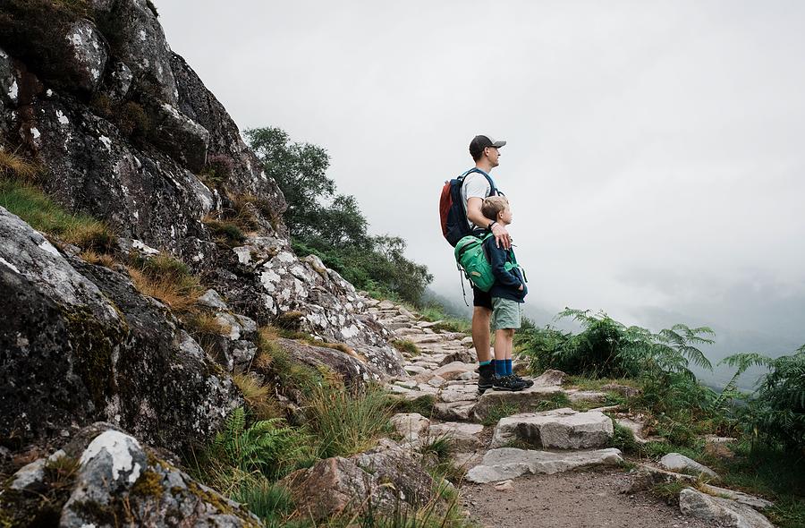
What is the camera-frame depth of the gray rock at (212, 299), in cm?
540.6
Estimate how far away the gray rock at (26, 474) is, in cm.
187.1
